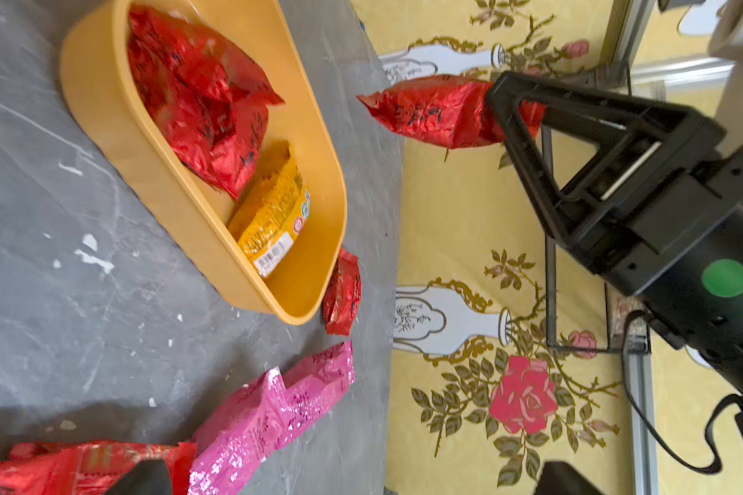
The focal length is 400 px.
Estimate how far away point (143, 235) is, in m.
0.265
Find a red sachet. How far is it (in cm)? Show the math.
Position in the image: (433, 109)
Endpoints: (376, 119), (489, 107)
Size in pixels = √((489 - 376)² + (119 - 107)²) = 114 px
Real size ≈ 5.7 cm
Distance = focal length · real size / size in pixels = 400 · 5.7 / 114 = 20.0 cm
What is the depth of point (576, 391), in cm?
68.5
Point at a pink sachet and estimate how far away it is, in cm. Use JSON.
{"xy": [269, 412], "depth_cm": 32.2}
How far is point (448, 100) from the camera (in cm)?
20.1
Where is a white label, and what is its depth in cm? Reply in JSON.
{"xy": [266, 258], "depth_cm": 34.6}
